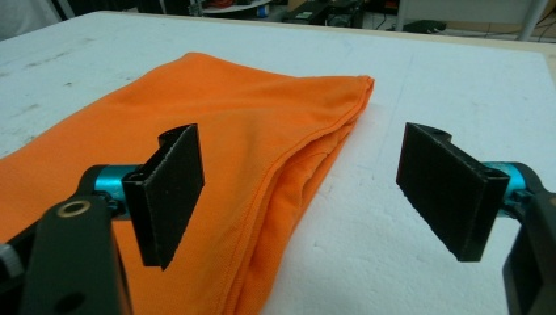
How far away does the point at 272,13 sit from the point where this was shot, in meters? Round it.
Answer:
2.25 meters
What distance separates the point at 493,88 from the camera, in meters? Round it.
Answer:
0.27 meters
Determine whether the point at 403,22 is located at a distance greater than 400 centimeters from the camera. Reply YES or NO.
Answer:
NO
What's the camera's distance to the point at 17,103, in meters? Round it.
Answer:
0.32 meters
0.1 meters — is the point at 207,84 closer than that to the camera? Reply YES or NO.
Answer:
NO
